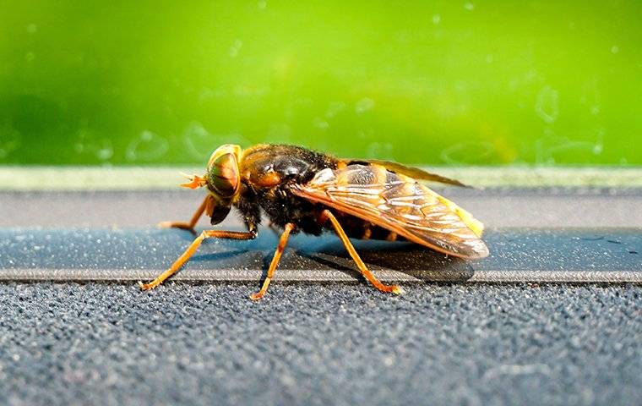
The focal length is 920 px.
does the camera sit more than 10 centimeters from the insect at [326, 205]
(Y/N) N
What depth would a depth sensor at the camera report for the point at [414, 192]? 7 centimeters
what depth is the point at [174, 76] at 9 centimeters
